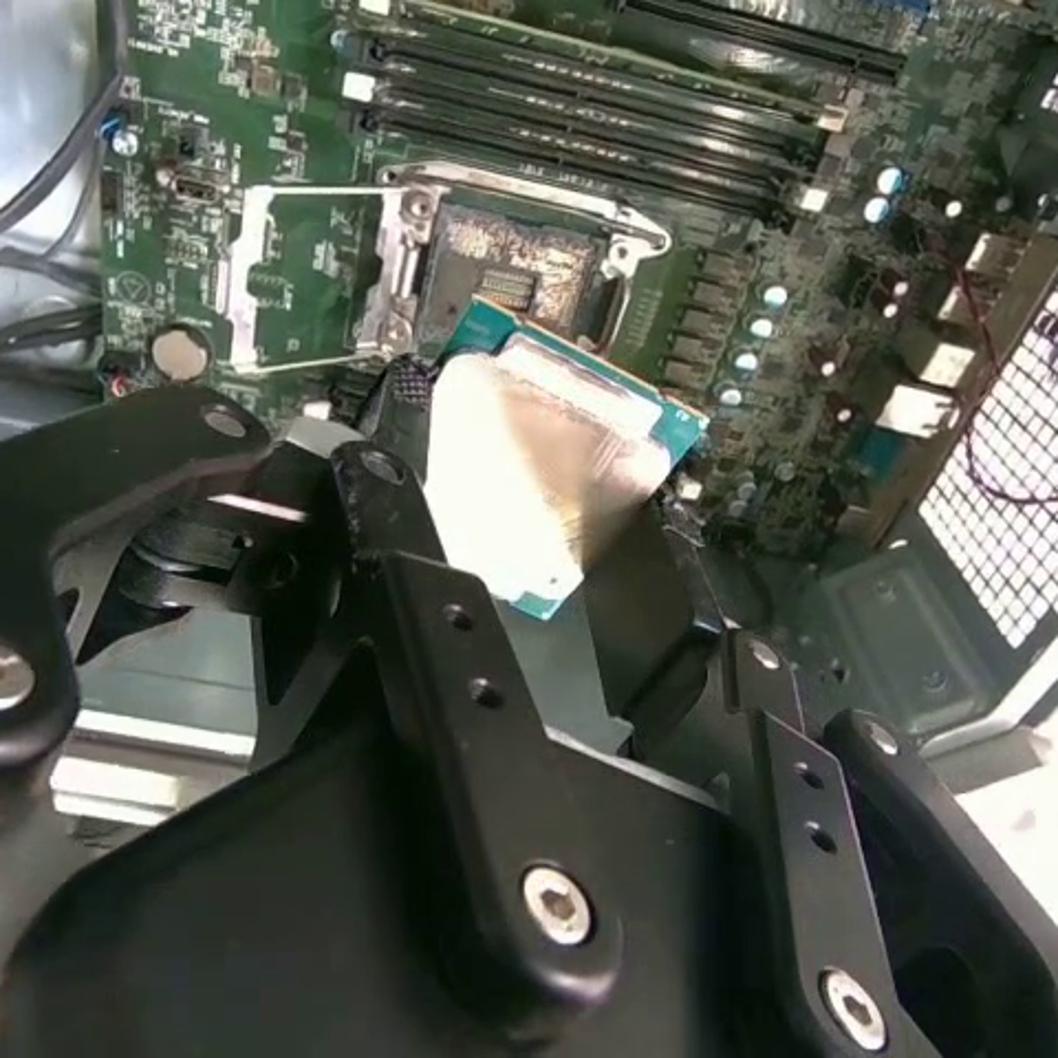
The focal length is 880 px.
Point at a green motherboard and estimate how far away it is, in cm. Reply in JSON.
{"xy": [787, 170], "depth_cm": 28.2}
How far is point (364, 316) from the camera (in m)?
0.320
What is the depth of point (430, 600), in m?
0.087
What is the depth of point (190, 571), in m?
0.102
